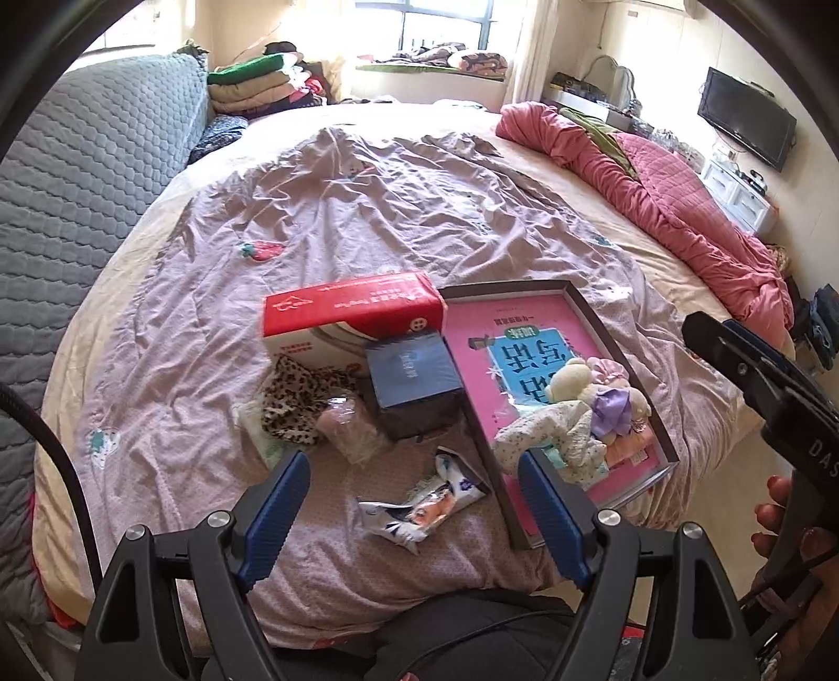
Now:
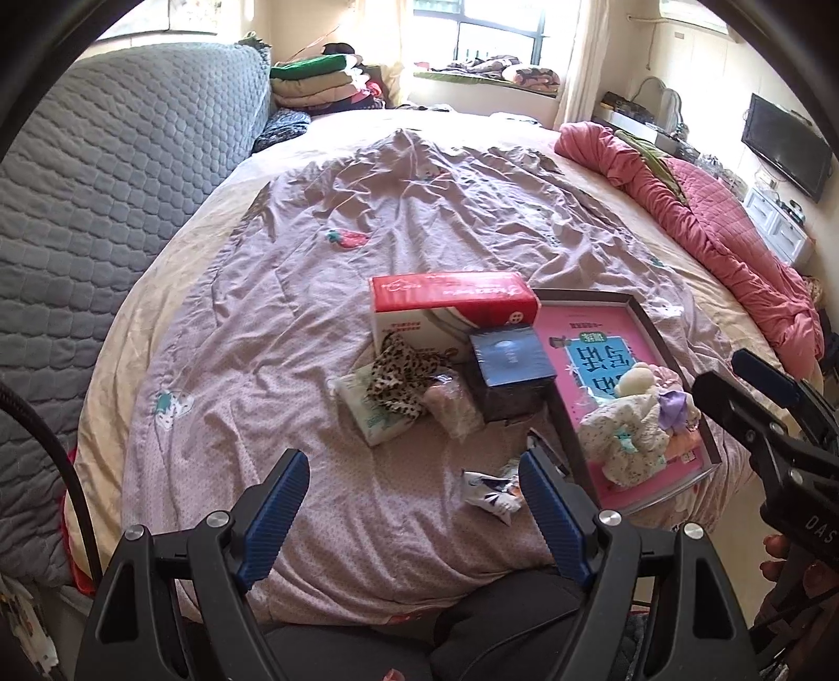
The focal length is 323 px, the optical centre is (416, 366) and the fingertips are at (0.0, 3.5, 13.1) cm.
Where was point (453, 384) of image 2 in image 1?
[345, 407]
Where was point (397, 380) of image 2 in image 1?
[288, 407]
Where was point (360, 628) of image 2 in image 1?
[288, 652]
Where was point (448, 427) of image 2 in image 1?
[346, 453]
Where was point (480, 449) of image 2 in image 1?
[387, 471]
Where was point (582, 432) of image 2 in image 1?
[497, 449]
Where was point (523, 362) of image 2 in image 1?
[423, 376]
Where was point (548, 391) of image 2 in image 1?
[461, 401]
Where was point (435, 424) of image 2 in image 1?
[333, 449]
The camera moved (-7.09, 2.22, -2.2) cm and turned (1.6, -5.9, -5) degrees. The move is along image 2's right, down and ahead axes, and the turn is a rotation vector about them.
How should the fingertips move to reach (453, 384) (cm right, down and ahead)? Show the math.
Same point in image 1: (345, 407)
Lens distortion: small
Corrected for the turn = (345, 407) rotated by (-1.6, 5.9, 5) degrees = (375, 411)
Shift in x = 375 - 453 = -78 px
Pixels from centre = 375 - 416 = -41 px
Depth = (focal length * move right - pixels from centre * move ahead) / shift = (323 * (-7.09) - (-41) * (-2.2)) / (-78) = (-2290.07 - 90.2) / (-78) = -2380.27 / (-78) = 30.5 cm
Right of the camera = (x - centre x) * depth / focal length = (453 - 416) * 30.5 / 323 = 3.5 cm
Down from the camera = (y - centre y) * depth / focal length = (384 - 366) * 30.5 / 323 = 1.7 cm
From the fingertips = (right, down, depth) - fingertips = (3.5, 1.7, 30.5) - (0.0, 3.5, 13.1) = (3.5, -1.8, 17.4) cm
Between the fingers? no
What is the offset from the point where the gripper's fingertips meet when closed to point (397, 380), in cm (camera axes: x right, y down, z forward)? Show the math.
Same point in image 1: (288, 407)
Lens distortion: too large to triangulate
Depth by eye ~ 30.2 cm
Right of the camera = (x - centre x) * depth / focal length = (397 - 416) * 30.2 / 323 = -1.8 cm
Down from the camera = (y - centre y) * depth / focal length = (380 - 366) * 30.2 / 323 = 1.3 cm
From the fingertips = (right, down, depth) - fingertips = (-1.8, 1.3, 30.2) - (0.0, 3.5, 13.1) = (-1.8, -2.2, 17.1) cm
Between the fingers? no
